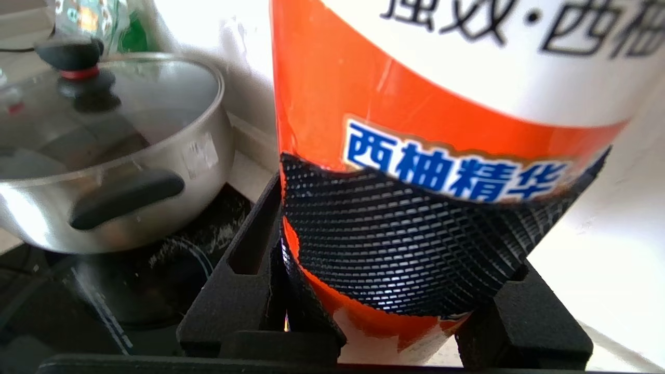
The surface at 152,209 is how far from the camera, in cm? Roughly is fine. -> 31
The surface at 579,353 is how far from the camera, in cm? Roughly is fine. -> 7
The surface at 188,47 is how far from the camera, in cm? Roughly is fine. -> 46
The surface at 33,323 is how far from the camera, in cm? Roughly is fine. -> 29
